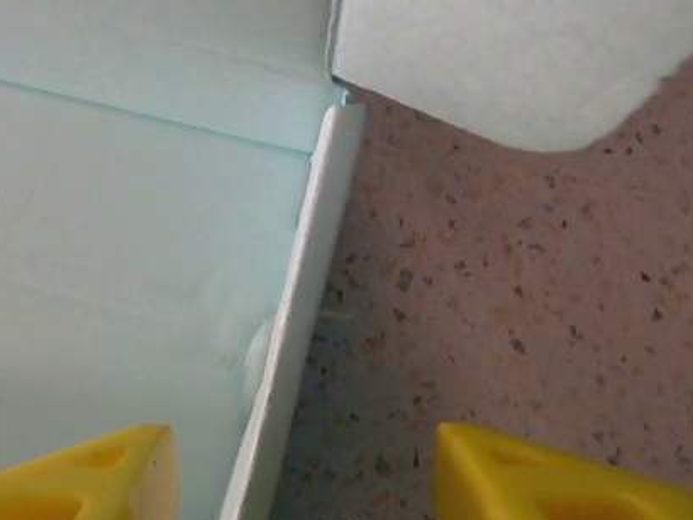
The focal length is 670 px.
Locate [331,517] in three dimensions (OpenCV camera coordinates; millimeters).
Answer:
(-4, 54, 145)

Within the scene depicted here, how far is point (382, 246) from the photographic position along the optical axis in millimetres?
149

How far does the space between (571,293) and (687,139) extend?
4.5 cm

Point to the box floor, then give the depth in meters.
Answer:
(4, 288), 0.144 meters

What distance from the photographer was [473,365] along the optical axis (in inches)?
5.85

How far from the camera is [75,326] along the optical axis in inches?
5.67

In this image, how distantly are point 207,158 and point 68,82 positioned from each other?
3.4 centimetres

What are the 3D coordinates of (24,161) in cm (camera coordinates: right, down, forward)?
(-7.4, -2.3, 14.6)

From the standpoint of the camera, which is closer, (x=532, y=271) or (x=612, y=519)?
(x=612, y=519)

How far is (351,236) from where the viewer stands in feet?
0.489

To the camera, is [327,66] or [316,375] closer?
[327,66]

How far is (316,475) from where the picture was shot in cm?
14.5

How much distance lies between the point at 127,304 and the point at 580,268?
0.101 m

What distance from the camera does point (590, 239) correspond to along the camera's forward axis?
5.98 inches

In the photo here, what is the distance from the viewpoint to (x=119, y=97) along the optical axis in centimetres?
13.8

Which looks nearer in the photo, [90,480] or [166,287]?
[90,480]

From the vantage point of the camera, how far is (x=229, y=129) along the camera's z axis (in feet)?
0.469

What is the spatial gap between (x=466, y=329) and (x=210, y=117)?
0.236 feet
